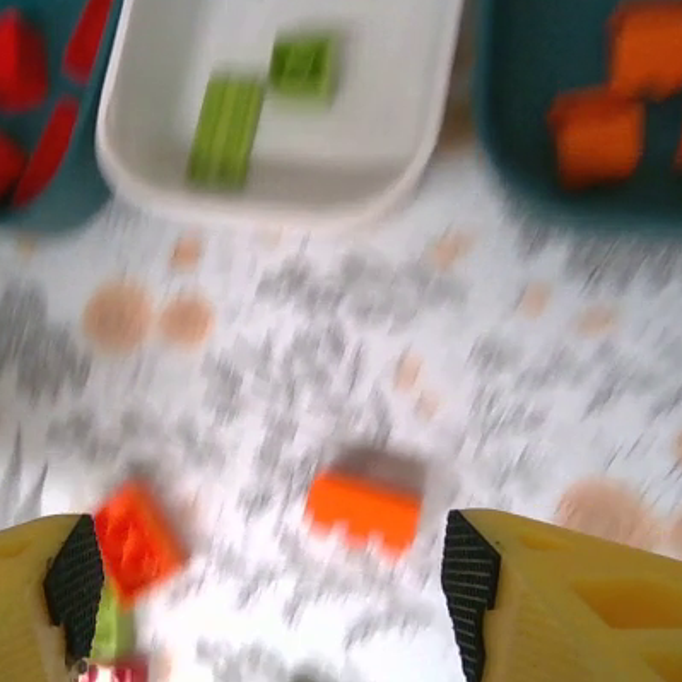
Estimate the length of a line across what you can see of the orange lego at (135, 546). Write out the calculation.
Physical span ≈ 4.5 cm
Edge pixels: (110, 501), (157, 584)
Span in the image = √((157 − 110)² + (584 − 501)²) = 95 px
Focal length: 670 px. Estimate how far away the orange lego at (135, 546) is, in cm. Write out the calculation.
Depth = focal length × physical span / span in the image = 670 × 4.5 / 95 = 31.7 cm
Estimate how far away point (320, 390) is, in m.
0.334
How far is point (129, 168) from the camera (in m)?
0.328
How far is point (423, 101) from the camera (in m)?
0.341
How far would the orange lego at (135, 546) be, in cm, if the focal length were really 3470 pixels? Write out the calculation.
Depth = focal length × physical span / span in the image = 3470 × 4.5 / 95 = 164.4 cm
